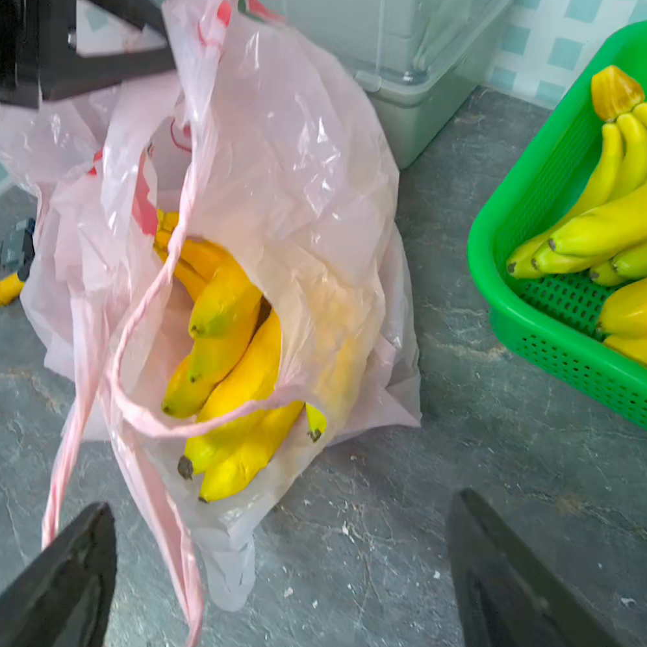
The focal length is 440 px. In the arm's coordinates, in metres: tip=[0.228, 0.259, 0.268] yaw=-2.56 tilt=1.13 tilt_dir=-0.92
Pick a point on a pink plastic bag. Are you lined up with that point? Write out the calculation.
Pink plastic bag: pixel (291, 179)
Where the gripper would land, going straight down: (330, 620)
Error right in the picture ≈ -0.001 m
Error up in the picture ≈ 0.182 m
Picture right, in the arm's axes = (cos(yaw), sin(yaw)) = (cos(-2.56), sin(-2.56)) = (-0.836, -0.549)
Picture up, in the arm's axes = (-sin(yaw), cos(yaw)) = (0.549, -0.836)
Move = error right × picture right + error up × picture up = -0.001 × (-0.836, -0.549) + 0.182 × (0.549, -0.836) = (0.101, -0.152) m
Target = tip + move = (0.228, 0.259) + (0.101, -0.152) = (0.329, 0.107) m
Length of the move = √(0.101² + (-0.152)²) = 0.182 m
Lined up (within 0.02 m)? 0.182 ≥ 0.02, so no
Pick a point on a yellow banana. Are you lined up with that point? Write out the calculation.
Yellow banana: pixel (607, 174)
Where the gripper would land, going straight down: (330, 620)
Error right in the picture ≈ 0.270 m
Error up in the picture ≈ 0.303 m
Picture right, in the arm's axes = (cos(yaw), sin(yaw)) = (cos(-2.56), sin(-2.56)) = (-0.836, -0.549)
Picture up, in the arm's axes = (-sin(yaw), cos(yaw)) = (0.549, -0.836)
Move = error right × picture right + error up × picture up = 0.270 × (-0.836, -0.549) + 0.303 × (0.549, -0.836) = (-0.059, -0.402) m
Target = tip + move = (0.228, 0.259) + (-0.059, -0.402) = (0.169, -0.143) m
Length of the move = √((-0.059)² + (-0.402)²) = 0.406 m
Lined up (within 0.02 m)? 0.406 ≥ 0.02, so no
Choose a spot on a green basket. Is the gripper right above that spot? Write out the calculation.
Green basket: pixel (534, 195)
Where the gripper would land, going straight down: (330, 620)
Error right in the picture ≈ 0.191 m
Error up in the picture ≈ 0.268 m
Picture right, in the arm's axes = (cos(yaw), sin(yaw)) = (cos(-2.56), sin(-2.56)) = (-0.836, -0.549)
Picture up, in the arm's axes = (-sin(yaw), cos(yaw)) = (0.549, -0.836)
Move = error right × picture right + error up × picture up = 0.191 × (-0.836, -0.549) + 0.268 × (0.549, -0.836) = (-0.013, -0.329) m
Target = tip + move = (0.228, 0.259) + (-0.013, -0.329) = (0.215, -0.070) m
Length of the move = √((-0.013)² + (-0.329)²) = 0.329 m
Lined up (within 0.02 m)? 0.329 ≥ 0.02, so no
